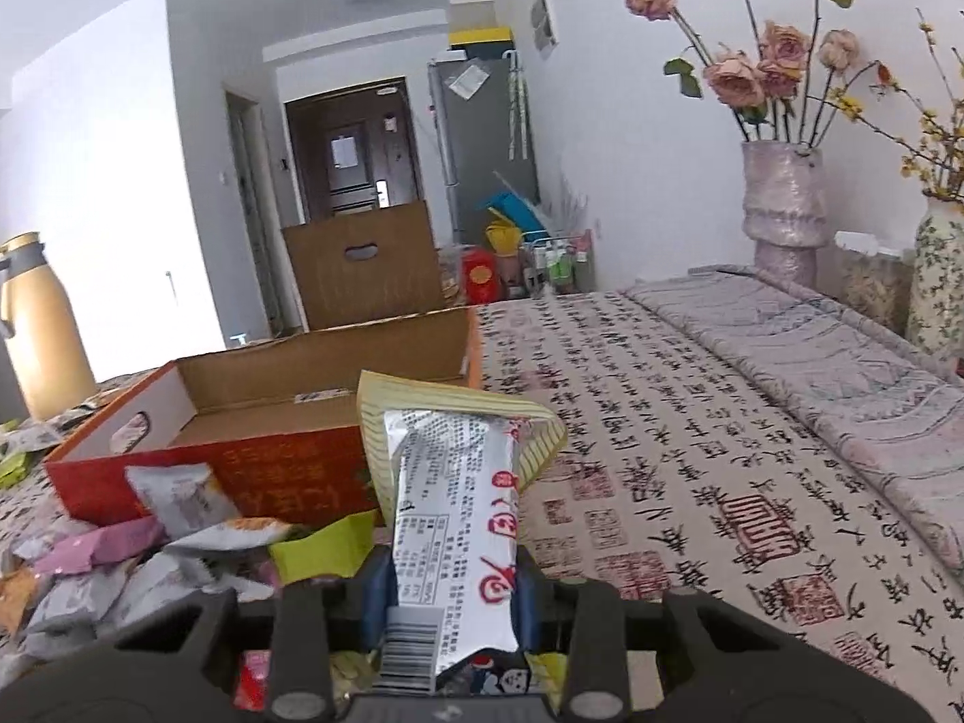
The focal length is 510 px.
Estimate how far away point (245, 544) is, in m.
0.237
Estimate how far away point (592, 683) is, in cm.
6.1
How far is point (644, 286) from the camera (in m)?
0.705
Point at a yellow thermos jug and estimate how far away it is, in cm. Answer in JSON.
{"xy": [30, 309], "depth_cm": 57.0}
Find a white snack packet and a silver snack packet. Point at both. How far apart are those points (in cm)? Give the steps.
White snack packet: at (184, 497), depth ≈ 24.9 cm
Silver snack packet: at (454, 549), depth ≈ 11.8 cm
Gap in the image plane ≈ 14.6 cm
Depth gap = 24.9 − 11.8 = 13.1 cm
Total distance = √(gap in the image plane² + depth gap²) = √(14.6² + 13.1²) = 19.6 cm
